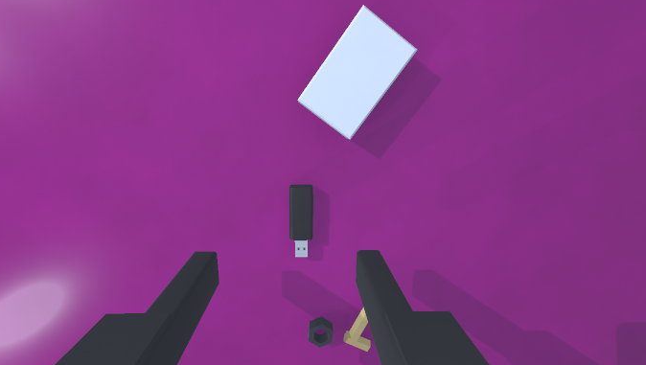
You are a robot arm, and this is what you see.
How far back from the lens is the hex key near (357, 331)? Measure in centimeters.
20.4 cm or so.
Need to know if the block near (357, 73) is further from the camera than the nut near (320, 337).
no
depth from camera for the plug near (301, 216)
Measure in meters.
Maybe 0.183 m.
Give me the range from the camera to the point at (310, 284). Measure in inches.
Estimated at 8.0 in.
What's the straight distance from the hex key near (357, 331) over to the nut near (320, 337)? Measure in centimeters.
About 2.6 cm apart.
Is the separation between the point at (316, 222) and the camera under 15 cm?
no
